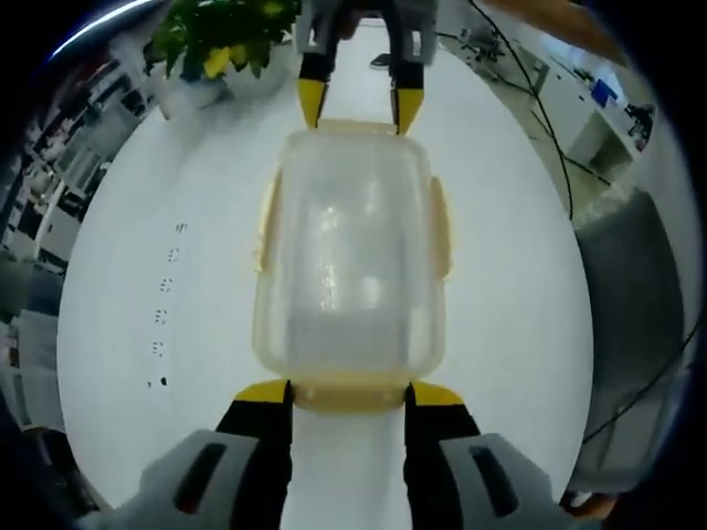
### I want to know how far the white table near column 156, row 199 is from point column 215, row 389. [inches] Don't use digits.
Fourteen inches

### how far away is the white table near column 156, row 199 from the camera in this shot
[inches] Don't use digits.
Twelve inches

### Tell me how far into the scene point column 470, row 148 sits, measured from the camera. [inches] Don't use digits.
Eleven inches

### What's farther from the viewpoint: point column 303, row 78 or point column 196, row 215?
Point column 196, row 215

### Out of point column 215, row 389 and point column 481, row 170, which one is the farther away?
Point column 481, row 170

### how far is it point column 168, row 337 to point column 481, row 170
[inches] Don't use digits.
Nineteen inches

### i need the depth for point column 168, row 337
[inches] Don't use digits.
Nine inches

